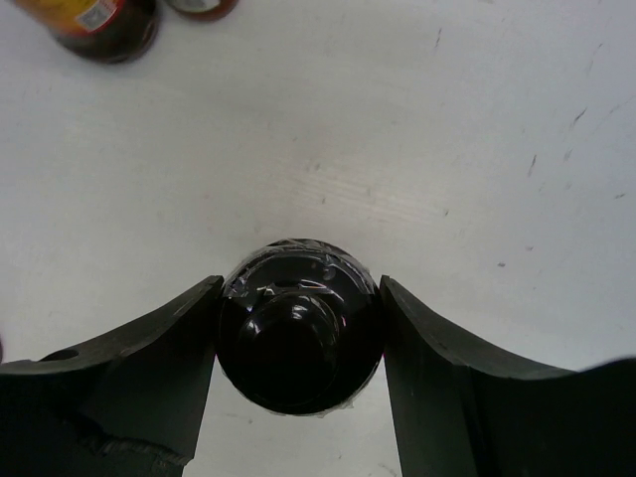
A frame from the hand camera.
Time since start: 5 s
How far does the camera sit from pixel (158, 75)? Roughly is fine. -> approx. 252 millimetres
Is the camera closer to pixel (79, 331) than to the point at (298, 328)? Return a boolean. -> false
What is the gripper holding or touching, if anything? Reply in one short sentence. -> It appears to be gripping a shiny, dark, round object that looks like the top of a bottle.
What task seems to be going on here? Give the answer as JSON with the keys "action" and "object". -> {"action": "grasping", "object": "shiny dark round object, possibly a bottle"}
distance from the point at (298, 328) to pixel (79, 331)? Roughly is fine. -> approx. 221 millimetres
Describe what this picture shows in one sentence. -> A gripper's two dark fingers close around a shiny, dark, round object above a scuffed white surface, with parts of other dark items at the top left.
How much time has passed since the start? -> 5 seconds
